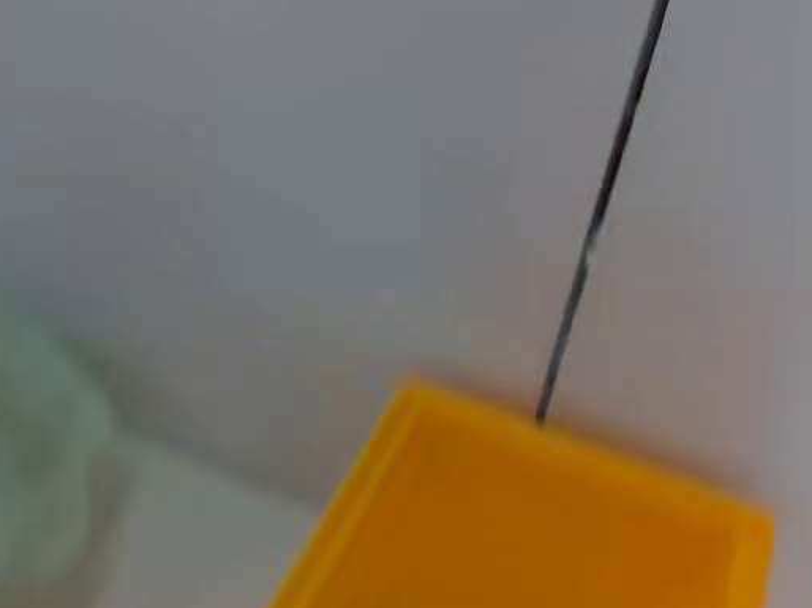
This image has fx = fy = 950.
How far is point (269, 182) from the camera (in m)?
0.365
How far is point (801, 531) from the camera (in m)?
0.357
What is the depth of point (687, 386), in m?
0.340
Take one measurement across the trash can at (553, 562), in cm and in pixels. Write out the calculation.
Physical size: about 16.4 cm
Endpoints: (297, 562), (770, 562)
Size in the image = 770 - 297 = 473 px
